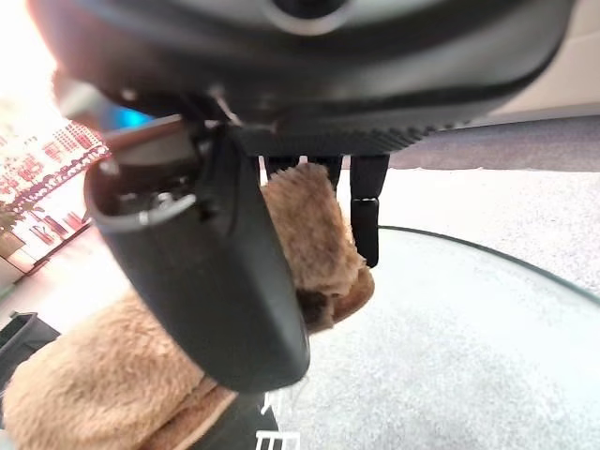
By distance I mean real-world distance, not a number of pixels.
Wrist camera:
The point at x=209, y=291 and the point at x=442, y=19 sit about 66 millimetres from each other.
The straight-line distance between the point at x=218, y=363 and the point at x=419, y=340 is 459 millimetres.
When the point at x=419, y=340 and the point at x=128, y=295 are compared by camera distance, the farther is the point at x=419, y=340.
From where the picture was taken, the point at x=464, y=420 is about 354 millimetres away.
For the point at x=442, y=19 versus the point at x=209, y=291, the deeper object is the point at x=209, y=291.
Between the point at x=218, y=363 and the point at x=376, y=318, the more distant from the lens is the point at x=376, y=318.
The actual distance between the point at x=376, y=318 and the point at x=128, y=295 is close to 486 millimetres.
